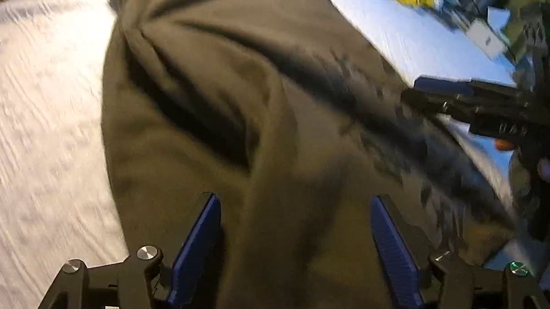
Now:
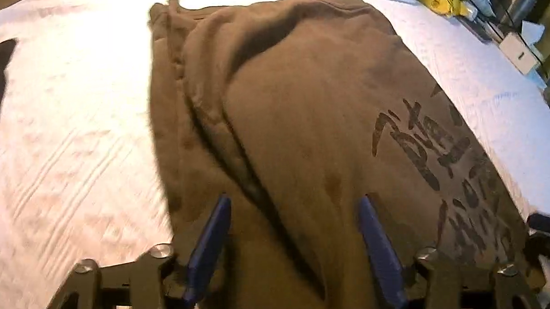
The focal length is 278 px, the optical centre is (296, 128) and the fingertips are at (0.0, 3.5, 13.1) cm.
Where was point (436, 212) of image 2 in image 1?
[418, 199]
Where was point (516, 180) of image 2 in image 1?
[493, 163]
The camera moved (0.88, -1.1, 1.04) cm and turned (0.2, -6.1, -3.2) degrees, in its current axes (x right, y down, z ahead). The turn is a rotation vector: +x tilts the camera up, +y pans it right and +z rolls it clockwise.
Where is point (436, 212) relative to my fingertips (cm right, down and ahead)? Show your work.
In image 1: (418, 199)
Lens distortion: too large to triangulate
Depth ≈ 14.6 cm
Right of the camera ≈ 8.4 cm
Down from the camera ≈ 5.0 cm
From the fingertips = (right, down, depth) − fingertips = (8.4, 5.0, 14.6) − (0.0, 3.5, 13.1) = (8.4, 1.5, 1.5) cm
Between the fingers? no
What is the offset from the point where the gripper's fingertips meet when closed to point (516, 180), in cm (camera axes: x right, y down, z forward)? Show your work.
In image 1: (493, 163)
Lens distortion: too large to triangulate
Depth ≈ 23.3 cm
Right of the camera ≈ 24.6 cm
Down from the camera ≈ 5.8 cm
From the fingertips = (right, down, depth) − fingertips = (24.6, 5.8, 23.3) − (0.0, 3.5, 13.1) = (24.6, 2.3, 10.2) cm
Between the fingers? no
